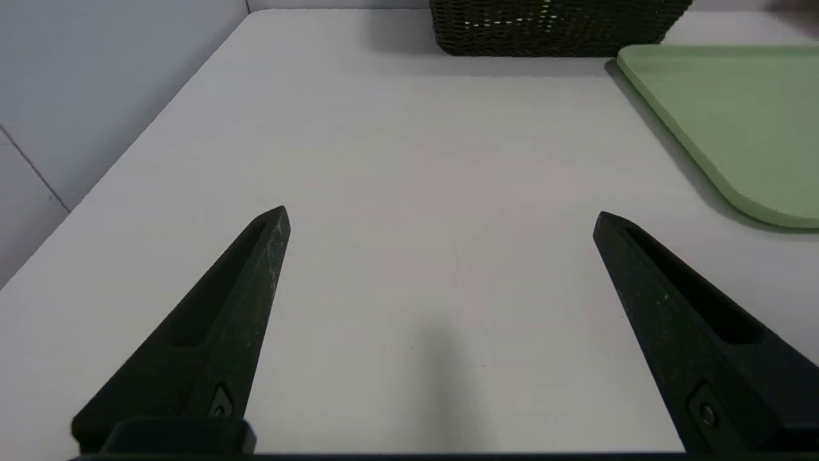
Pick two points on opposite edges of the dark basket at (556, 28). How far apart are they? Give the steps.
Actual size: about 23.9 cm
Edge pixels: (433, 28), (670, 28)
Size in the image = 670 - 433 = 237 px
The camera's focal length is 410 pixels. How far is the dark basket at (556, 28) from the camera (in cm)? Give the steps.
Depth = focal length * actual size / size in the image = 410 * 23.9 / 237 = 41.3 cm
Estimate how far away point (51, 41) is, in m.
0.26
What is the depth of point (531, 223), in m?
0.26
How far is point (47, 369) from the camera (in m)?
0.19
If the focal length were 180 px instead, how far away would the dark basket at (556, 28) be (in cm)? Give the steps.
Depth = focal length * actual size / size in the image = 180 * 23.9 / 237 = 18.2 cm
